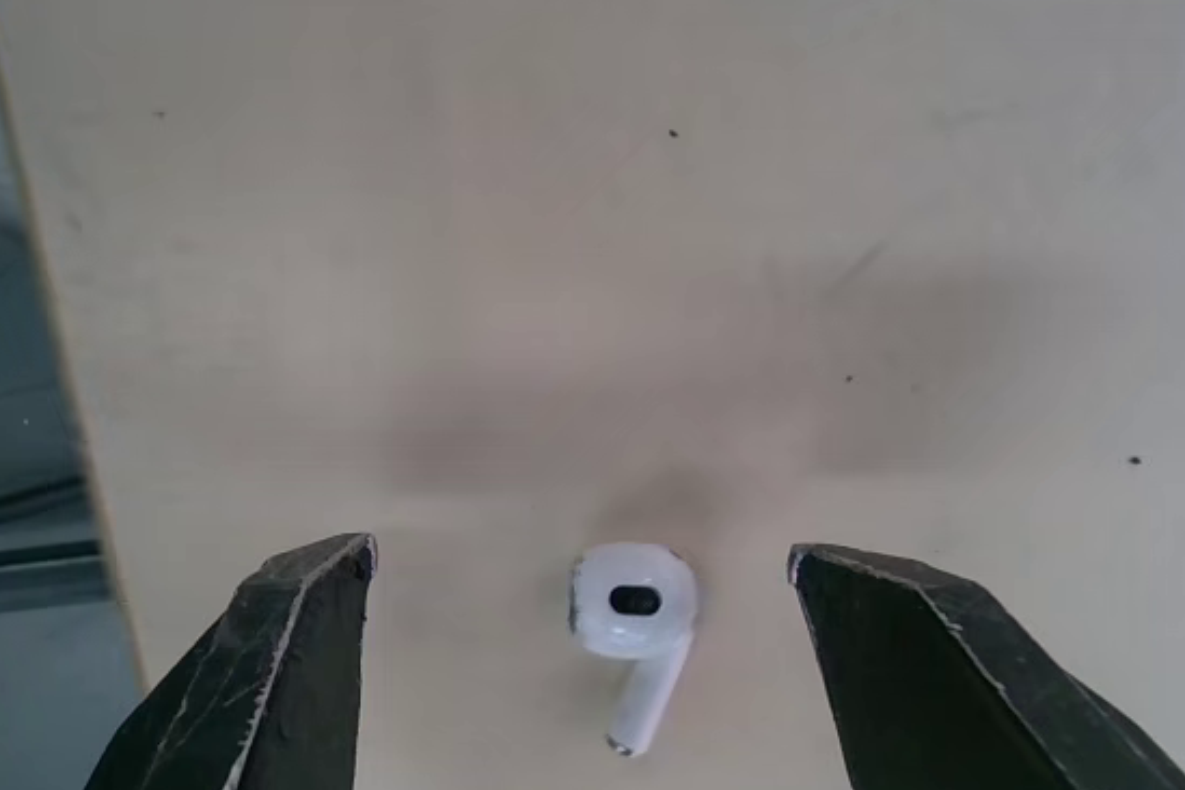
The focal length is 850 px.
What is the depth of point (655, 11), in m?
0.092
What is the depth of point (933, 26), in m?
0.092
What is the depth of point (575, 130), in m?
0.095
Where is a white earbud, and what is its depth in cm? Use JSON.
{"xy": [633, 594], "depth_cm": 10.7}
